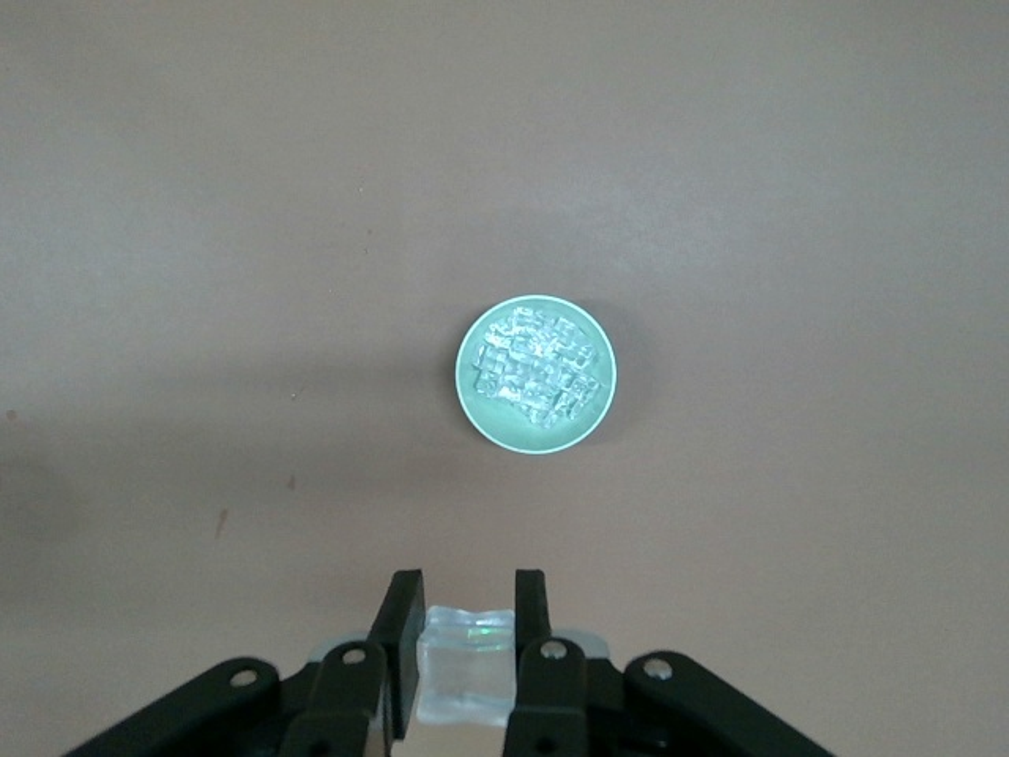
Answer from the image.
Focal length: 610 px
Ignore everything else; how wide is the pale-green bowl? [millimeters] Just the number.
140
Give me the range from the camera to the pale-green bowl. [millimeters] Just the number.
536
